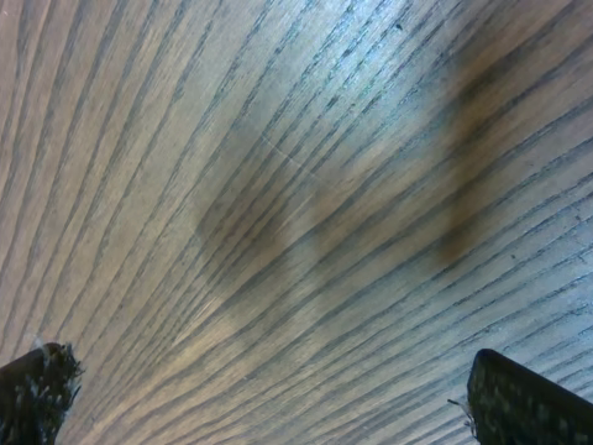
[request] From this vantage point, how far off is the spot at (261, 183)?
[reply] 130mm.
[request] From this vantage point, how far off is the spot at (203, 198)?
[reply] 138mm.
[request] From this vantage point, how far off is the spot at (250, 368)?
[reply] 161mm.
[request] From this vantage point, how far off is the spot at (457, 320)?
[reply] 127mm.
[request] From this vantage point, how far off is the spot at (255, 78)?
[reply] 118mm.
